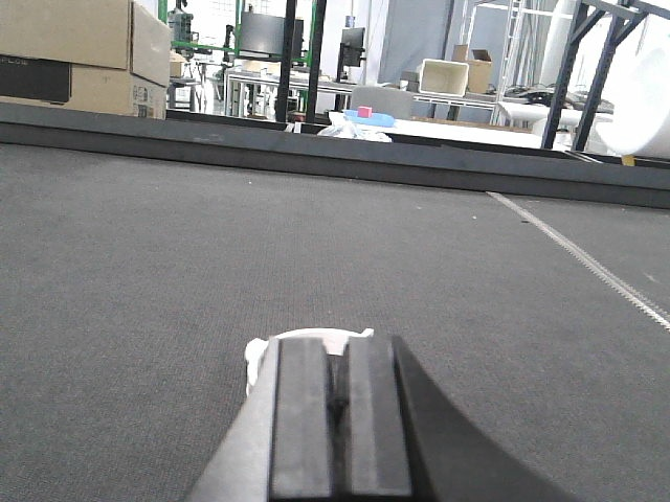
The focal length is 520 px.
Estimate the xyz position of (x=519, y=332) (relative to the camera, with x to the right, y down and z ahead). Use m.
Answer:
(0.175, 0.091, 0.490)

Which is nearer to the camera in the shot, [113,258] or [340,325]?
[340,325]

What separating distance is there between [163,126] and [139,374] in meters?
0.72

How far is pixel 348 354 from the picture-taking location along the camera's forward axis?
0.348ft

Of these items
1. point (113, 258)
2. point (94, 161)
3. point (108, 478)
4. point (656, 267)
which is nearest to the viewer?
point (108, 478)

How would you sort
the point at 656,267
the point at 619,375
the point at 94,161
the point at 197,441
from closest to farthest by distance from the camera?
the point at 197,441, the point at 619,375, the point at 656,267, the point at 94,161

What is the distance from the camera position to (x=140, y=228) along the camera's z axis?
65.3 centimetres

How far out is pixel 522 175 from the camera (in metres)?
1.09

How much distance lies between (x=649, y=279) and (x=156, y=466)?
61.3cm

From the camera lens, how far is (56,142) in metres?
0.99

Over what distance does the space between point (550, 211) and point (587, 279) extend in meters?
0.31

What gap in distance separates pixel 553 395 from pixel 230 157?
77.7 cm

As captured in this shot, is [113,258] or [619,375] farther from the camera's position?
[113,258]

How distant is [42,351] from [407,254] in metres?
0.41

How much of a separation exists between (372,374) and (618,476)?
311 mm

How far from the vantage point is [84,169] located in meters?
0.88

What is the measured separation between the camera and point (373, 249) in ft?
2.16

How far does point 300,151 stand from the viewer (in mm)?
1029

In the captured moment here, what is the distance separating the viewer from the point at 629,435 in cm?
36.4

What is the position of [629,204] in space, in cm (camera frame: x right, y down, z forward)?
(63.4, -6.6, 112.3)

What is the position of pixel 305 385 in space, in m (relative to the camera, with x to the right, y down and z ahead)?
(-0.005, 0.027, 0.093)

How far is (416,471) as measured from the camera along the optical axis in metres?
0.08

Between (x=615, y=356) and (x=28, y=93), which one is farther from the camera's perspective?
(x=28, y=93)
